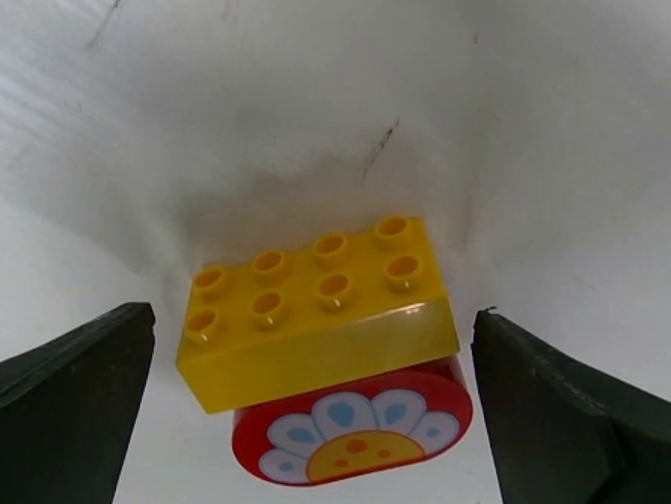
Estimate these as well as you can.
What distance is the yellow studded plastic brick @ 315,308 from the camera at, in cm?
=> 13.4
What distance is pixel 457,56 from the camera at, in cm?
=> 13.1
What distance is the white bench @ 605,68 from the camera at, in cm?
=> 13.4
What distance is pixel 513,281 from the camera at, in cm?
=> 16.8
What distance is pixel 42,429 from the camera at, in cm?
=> 9.4
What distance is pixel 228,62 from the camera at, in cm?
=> 12.8
